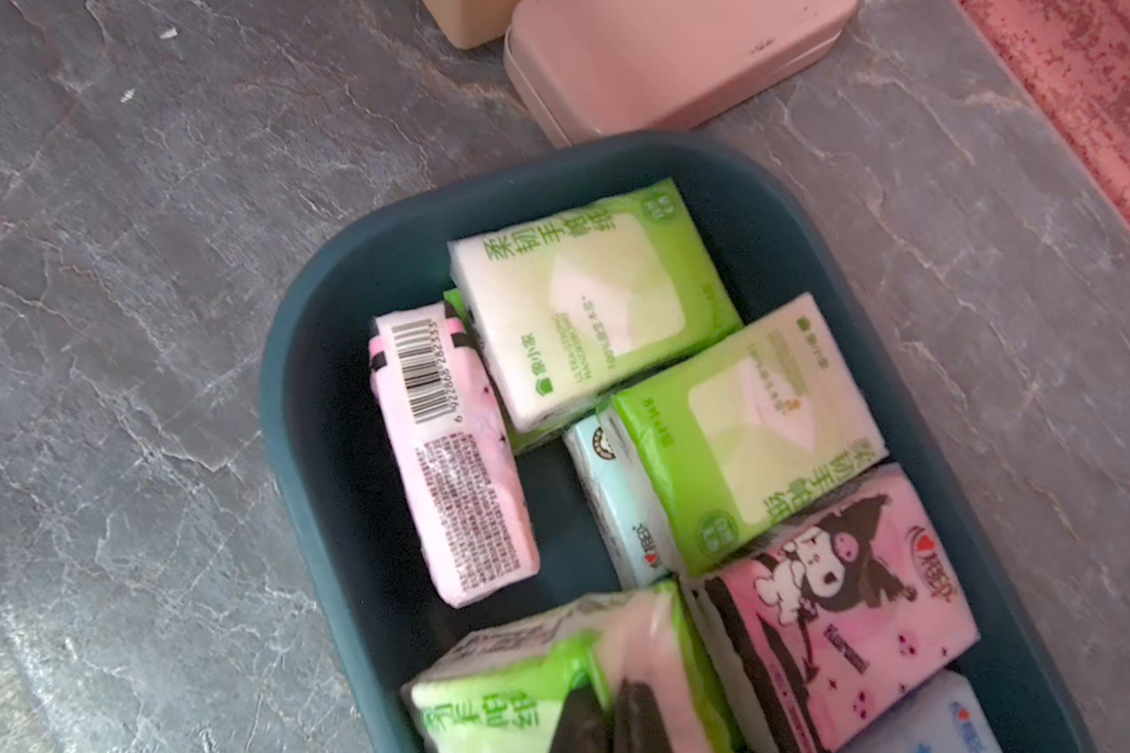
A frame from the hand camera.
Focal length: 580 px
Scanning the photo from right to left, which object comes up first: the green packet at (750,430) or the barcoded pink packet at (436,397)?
the green packet
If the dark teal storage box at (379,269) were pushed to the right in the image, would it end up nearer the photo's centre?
yes
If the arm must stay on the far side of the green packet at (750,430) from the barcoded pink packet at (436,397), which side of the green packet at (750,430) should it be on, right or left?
right
